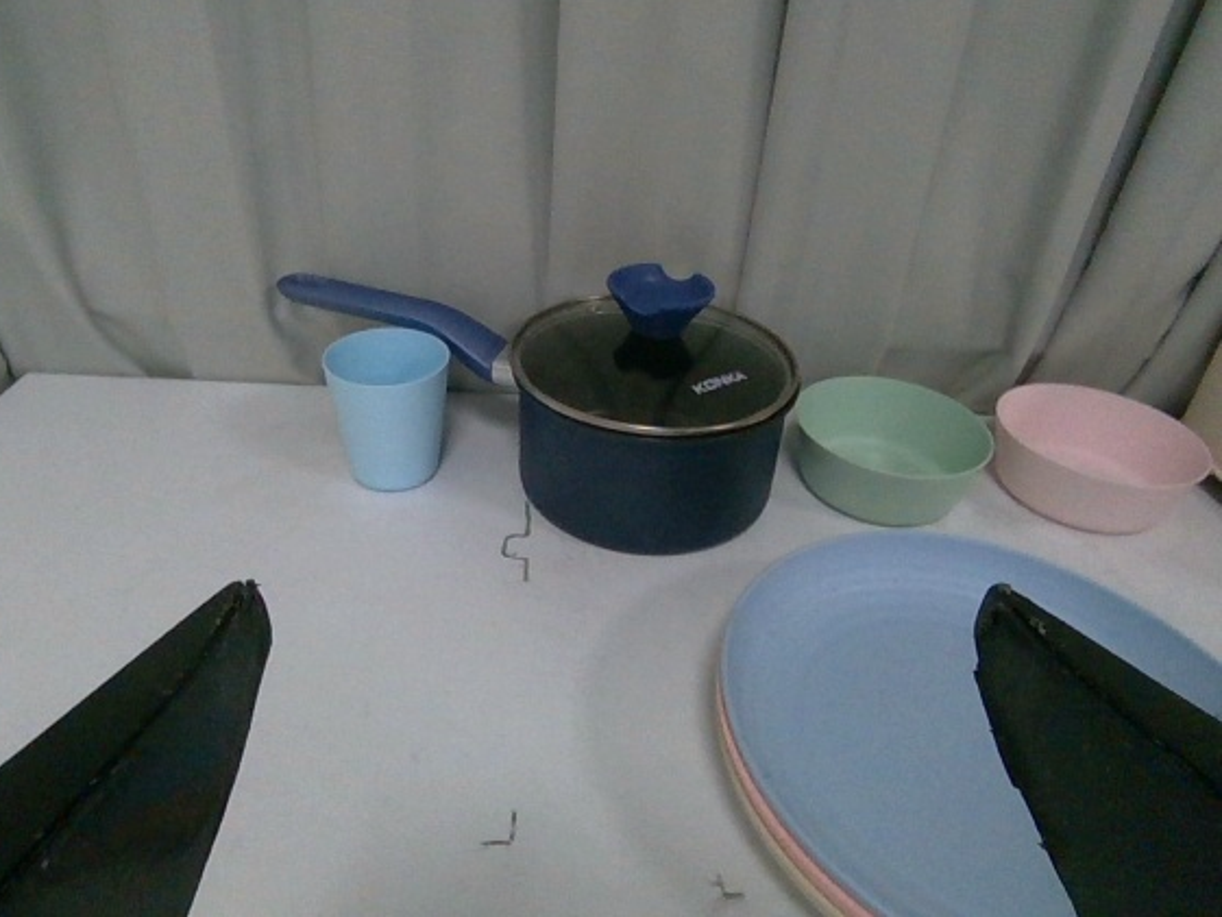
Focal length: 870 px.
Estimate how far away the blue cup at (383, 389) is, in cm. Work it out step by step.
Physical size ≈ 10.2 cm
Edges: (374, 488), (389, 327)
Apparent size = √((389 − 374)² + (488 − 327)²) = 162 px
Depth = focal length × physical size ÷ apparent size = 870 × 10.2 ÷ 162 = 54.8 cm
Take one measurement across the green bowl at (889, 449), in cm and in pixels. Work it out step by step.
Physical size ≈ 11.5 cm
Edges: (796, 451), (992, 451)
Apparent size = 992 − 796 = 196 px
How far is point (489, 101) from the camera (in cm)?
51.6
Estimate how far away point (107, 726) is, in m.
0.075
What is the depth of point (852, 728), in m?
0.386
